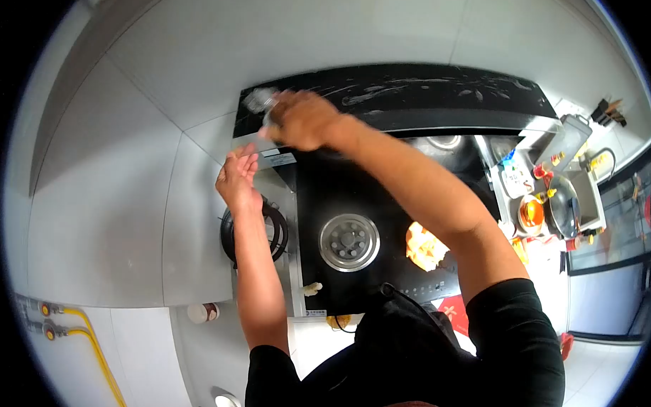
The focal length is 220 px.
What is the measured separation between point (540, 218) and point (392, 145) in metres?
0.929

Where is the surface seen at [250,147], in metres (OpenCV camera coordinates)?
(-0.150, -0.112, 0.406)

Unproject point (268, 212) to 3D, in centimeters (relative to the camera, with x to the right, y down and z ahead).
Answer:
(-20.6, 3.2, 77.5)

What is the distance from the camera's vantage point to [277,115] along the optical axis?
368 millimetres

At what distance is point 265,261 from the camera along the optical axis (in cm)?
37.7

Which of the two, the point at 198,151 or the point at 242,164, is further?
the point at 198,151

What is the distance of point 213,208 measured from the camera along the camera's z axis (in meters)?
0.725

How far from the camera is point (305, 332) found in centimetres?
138.1

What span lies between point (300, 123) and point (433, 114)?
0.847 ft

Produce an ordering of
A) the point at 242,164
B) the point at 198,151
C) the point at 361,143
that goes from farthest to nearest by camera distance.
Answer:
the point at 198,151 → the point at 242,164 → the point at 361,143

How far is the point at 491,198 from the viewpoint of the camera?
748mm

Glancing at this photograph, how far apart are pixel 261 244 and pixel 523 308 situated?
403mm

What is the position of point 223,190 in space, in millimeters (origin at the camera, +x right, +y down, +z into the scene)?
(-188, -25, 368)

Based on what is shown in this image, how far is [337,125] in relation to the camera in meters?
0.298

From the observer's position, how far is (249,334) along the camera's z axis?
1.141ft

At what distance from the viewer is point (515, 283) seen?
16.2 cm

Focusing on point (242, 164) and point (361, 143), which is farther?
point (242, 164)

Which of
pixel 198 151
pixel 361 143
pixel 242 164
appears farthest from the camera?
pixel 198 151

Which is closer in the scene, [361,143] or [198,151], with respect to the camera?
[361,143]

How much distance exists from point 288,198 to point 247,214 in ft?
1.662

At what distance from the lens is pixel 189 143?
596 mm

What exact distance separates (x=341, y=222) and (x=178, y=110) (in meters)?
0.673

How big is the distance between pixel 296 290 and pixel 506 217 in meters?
0.935
